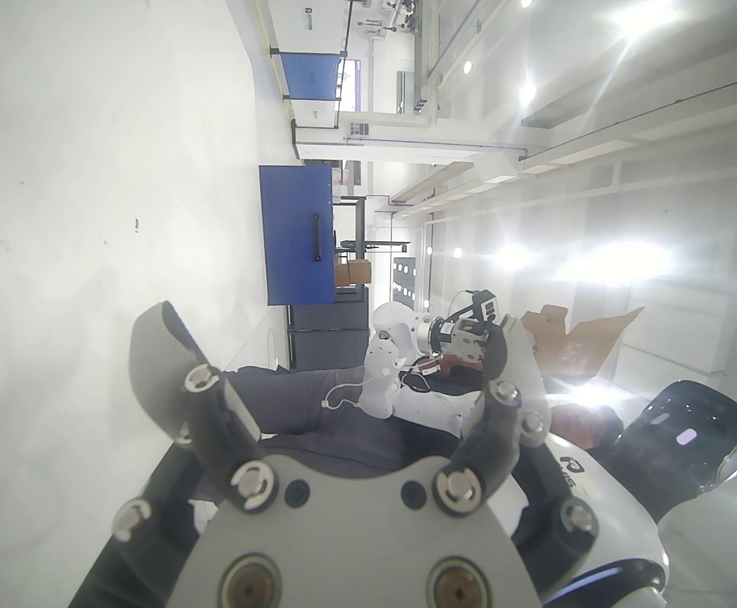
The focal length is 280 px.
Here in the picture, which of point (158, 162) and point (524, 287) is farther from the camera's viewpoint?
point (524, 287)

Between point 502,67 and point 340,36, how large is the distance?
114.33 inches

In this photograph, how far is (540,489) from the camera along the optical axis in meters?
0.071

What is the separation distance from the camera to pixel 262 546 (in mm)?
50

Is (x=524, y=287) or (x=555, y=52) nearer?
(x=555, y=52)

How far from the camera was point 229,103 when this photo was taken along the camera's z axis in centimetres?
46.7

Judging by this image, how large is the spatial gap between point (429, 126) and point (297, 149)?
9.035 ft

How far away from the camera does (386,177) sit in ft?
23.290

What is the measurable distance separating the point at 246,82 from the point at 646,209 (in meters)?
5.383

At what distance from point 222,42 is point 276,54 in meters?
4.514

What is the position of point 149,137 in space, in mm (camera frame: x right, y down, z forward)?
(-192, -153, 241)

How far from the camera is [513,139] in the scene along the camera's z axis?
4901 mm

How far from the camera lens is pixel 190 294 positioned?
0.321 meters

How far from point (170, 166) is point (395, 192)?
786.5 cm

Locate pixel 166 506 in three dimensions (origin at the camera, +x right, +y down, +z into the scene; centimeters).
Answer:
(-4.9, 5.2, 6.6)

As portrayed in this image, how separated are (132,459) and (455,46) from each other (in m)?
6.787

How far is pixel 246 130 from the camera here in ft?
1.897

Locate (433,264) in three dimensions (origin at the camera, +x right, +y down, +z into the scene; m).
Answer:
(2.099, -1.092, 7.678)

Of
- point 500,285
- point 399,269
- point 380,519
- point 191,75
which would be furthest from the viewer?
point 399,269

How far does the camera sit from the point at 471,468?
2.56 inches

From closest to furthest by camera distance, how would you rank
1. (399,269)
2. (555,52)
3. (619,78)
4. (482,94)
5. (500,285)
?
(619,78), (555,52), (482,94), (500,285), (399,269)

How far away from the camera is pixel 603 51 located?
10.042 ft
